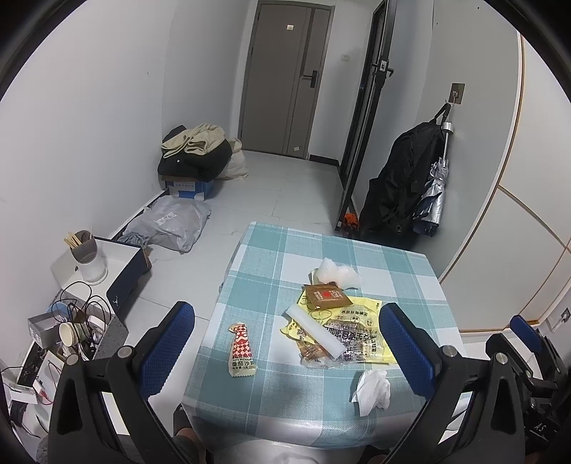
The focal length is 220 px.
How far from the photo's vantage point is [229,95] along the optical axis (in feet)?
6.290

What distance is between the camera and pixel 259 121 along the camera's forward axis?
2268mm

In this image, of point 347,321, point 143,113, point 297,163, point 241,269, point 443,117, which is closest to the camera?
point 347,321

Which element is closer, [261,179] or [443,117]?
[443,117]

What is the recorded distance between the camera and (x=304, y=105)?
2095 millimetres

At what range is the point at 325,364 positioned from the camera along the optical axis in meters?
0.250

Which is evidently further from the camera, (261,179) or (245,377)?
(261,179)

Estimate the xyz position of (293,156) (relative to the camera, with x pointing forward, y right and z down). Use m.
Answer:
(2.476, 0.104, -1.029)

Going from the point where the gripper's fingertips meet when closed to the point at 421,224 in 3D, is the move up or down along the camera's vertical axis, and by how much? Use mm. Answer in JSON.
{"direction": "up", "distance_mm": 88}

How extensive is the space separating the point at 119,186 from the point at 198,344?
0.834m

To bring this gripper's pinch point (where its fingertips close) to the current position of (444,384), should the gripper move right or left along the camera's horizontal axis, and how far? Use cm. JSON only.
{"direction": "right", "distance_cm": 5.0}

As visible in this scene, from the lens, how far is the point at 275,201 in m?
1.503

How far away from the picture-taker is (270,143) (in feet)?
7.929

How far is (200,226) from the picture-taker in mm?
1058

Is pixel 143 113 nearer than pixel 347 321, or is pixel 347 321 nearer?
pixel 347 321

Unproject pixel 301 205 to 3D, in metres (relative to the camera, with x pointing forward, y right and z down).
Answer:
(1.519, 0.118, -0.266)

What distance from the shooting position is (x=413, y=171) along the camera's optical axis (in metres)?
0.508

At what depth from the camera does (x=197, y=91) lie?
127.3 cm

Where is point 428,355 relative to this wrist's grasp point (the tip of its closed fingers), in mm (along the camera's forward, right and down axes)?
(-71, 52, 6)

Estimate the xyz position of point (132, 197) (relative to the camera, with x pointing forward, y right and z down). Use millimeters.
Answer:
(957, -818, -245)

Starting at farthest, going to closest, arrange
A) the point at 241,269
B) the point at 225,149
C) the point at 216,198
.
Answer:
the point at 216,198 → the point at 225,149 → the point at 241,269

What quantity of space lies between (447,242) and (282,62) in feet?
7.978

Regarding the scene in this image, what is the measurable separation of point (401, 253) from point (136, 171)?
1239 mm

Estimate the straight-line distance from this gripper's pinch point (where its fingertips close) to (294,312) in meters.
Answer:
0.170

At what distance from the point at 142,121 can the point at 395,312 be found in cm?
128.9

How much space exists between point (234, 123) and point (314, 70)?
111.4cm

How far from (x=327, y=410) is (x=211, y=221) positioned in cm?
114.2
